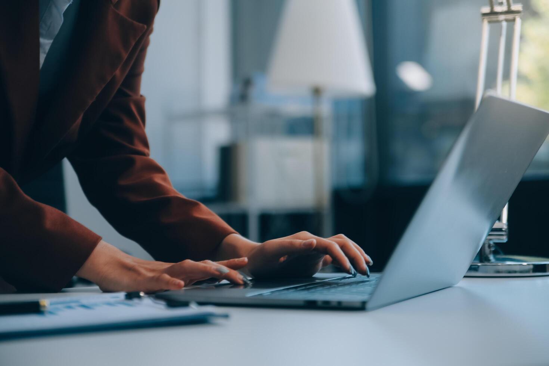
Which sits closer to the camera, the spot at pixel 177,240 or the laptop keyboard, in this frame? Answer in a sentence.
Of the spot at pixel 177,240 and the laptop keyboard, nearest the camera position is the laptop keyboard.
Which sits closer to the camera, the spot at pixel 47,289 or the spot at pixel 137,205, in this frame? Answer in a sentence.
Of the spot at pixel 47,289 and the spot at pixel 137,205, nearest the camera position is the spot at pixel 47,289.
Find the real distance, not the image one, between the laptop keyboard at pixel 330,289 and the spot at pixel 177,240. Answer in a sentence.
Going straight from the laptop keyboard at pixel 330,289 to the spot at pixel 177,240 covers 0.49 m.
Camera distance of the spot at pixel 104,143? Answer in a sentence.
Seen from the camera, the spot at pixel 104,143 lies at a depth of 1.95 m.
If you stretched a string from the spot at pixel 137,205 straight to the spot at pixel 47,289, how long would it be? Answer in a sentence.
The segment joining the spot at pixel 137,205 and the spot at pixel 47,289 has a length of 0.38 m.
